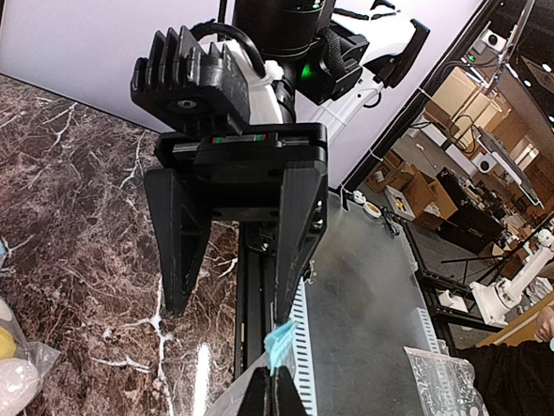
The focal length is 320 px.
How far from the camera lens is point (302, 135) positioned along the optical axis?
173 mm

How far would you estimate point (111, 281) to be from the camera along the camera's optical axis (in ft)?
1.237

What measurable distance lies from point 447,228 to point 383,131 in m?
3.015

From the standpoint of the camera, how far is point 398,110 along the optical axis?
0.720 meters

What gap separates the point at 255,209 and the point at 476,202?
3738 millimetres

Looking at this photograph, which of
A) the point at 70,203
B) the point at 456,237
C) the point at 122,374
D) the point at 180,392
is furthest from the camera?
the point at 456,237

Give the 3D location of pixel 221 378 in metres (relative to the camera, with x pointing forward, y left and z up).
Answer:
(0.365, 0.069, -0.216)

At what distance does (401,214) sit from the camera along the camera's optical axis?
117.39 inches

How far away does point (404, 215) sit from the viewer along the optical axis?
118.02 inches

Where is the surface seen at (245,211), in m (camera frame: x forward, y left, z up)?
(0.208, 0.020, -0.002)

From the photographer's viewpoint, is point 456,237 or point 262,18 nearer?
point 262,18

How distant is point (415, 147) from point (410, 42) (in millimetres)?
4173

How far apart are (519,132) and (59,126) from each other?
466.8cm

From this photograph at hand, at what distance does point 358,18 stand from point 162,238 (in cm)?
32.5

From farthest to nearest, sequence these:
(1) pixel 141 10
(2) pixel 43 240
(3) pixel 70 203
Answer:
1. (1) pixel 141 10
2. (3) pixel 70 203
3. (2) pixel 43 240

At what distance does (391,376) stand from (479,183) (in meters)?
4.208

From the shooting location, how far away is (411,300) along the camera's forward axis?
0.702 meters

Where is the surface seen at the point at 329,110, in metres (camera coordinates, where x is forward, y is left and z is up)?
(0.486, -0.082, 0.153)

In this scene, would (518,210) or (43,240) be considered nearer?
(43,240)

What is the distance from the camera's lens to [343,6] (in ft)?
1.834

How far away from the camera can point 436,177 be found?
139.07 inches

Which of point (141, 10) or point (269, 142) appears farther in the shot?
point (141, 10)

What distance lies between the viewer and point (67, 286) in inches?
13.20
